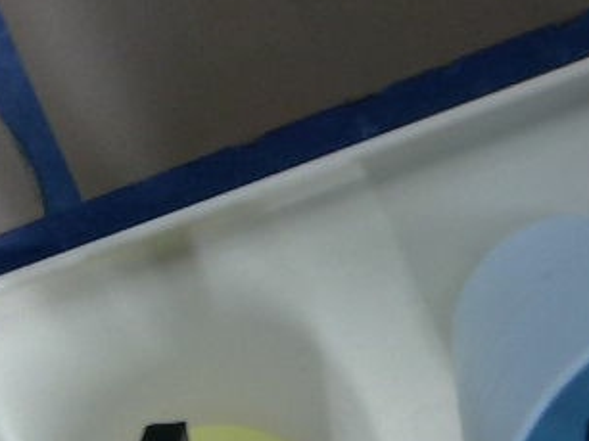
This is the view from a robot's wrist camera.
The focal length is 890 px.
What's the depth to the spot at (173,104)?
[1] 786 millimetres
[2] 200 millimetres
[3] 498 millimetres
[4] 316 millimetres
2

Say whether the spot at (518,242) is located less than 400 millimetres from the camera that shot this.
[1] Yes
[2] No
1

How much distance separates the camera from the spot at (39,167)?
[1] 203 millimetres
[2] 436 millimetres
1

